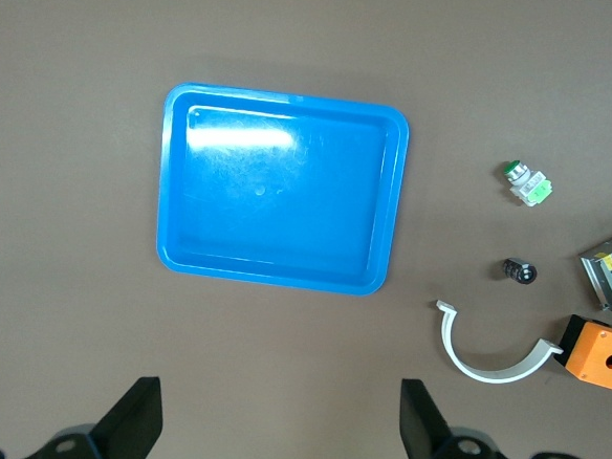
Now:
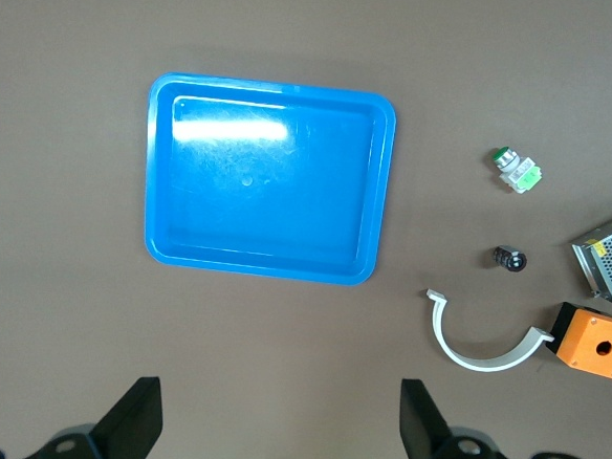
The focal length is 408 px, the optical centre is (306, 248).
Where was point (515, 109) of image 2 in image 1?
[526, 123]
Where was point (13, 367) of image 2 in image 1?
[20, 373]
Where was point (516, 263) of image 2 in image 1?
[526, 275]
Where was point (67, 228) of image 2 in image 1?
[79, 235]
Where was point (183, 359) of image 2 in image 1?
[192, 367]
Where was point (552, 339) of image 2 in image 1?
[561, 351]
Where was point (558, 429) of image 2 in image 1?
[565, 441]
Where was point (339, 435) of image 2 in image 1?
[346, 445]
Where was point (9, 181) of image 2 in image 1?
[23, 187]
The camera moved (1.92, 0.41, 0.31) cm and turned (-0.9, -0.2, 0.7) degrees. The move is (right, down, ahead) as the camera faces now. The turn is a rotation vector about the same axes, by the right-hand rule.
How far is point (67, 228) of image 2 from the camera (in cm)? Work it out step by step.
Match in image 1: (79, 235)
Lens distortion: small
Corrected for the turn = (79, 235) rotated by (0.9, 0.2, -0.7) degrees = (81, 231)
Shift in x = 81 - 67 = 14 px
Pixels from centre = 81 - 306 = -225 px
Depth = (focal length * move right - pixels from centre * move ahead) / shift = (408 * 1.92 - (-225) * 0.31) / 14 = (783.36 - (-69.75)) / 14 = 853.11 / 14 = 60.9 cm
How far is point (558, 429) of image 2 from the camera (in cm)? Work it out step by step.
Match in image 1: (565, 441)
Lens distortion: small
Corrected for the turn = (565, 441) rotated by (0.9, 0.2, -0.7) degrees = (567, 430)
Shift in x = 567 - 558 = 9 px, too small to triangulate
Depth ≈ 65.0 cm
